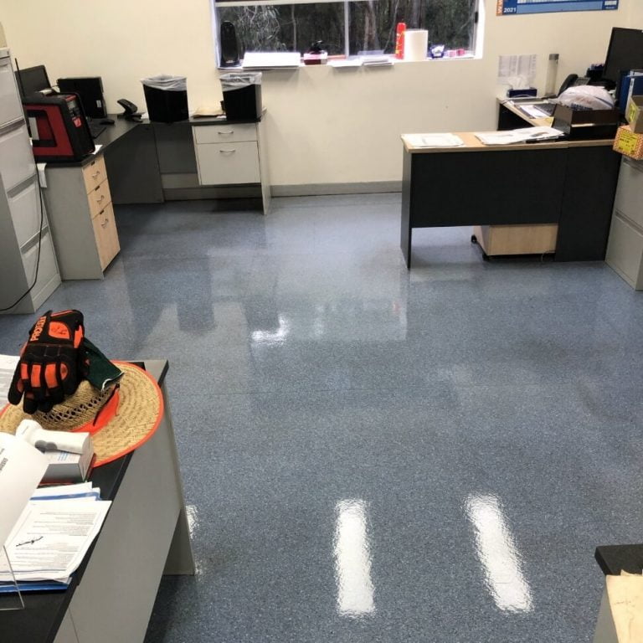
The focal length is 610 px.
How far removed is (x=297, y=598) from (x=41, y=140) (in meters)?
3.17

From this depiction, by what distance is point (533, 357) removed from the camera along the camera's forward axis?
9.95 ft

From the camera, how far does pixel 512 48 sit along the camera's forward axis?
518 cm

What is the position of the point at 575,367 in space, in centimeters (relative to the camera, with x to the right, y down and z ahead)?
(122, 22, 292)

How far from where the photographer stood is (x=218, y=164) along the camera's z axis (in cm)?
499

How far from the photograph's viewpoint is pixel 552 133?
12.6 feet

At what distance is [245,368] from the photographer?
3.01 metres

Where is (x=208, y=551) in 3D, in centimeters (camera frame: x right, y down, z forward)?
(-37, 75, 200)

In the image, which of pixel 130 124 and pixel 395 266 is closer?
pixel 395 266

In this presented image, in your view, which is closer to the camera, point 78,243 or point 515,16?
point 78,243

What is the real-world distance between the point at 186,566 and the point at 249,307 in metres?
1.94

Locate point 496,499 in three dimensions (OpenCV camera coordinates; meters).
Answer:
(0.62, 0.63, 2.16)

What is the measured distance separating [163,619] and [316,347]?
1.63 meters

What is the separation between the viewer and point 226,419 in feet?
8.64

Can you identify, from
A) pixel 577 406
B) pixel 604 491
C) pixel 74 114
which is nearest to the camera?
pixel 604 491

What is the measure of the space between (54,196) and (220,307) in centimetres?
128

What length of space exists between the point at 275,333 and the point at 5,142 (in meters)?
1.81

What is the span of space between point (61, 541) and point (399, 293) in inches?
115

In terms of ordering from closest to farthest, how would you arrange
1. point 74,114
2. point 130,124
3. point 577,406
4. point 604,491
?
1. point 604,491
2. point 577,406
3. point 74,114
4. point 130,124

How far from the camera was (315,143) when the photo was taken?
5547 millimetres

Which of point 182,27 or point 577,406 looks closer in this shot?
point 577,406

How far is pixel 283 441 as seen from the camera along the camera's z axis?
2.48m

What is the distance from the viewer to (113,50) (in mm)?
5172
